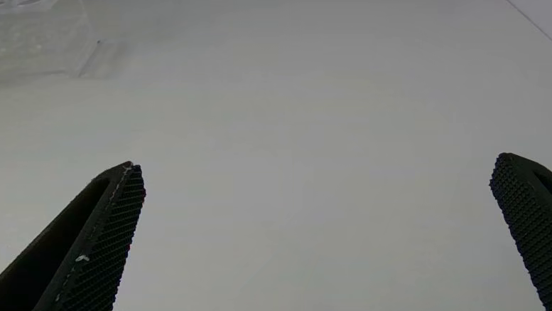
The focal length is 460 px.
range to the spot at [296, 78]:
0.464 meters.
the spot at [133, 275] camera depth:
0.291 meters.
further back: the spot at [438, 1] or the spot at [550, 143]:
The spot at [438, 1].
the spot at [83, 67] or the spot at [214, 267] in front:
The spot at [214, 267].
